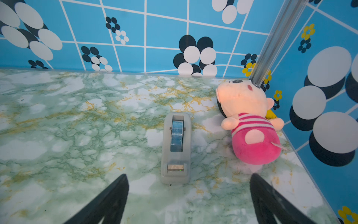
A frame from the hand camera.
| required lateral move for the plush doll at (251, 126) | right |
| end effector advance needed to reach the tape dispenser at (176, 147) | 0.106 meters |
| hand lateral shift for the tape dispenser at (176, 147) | left 0.020 meters |
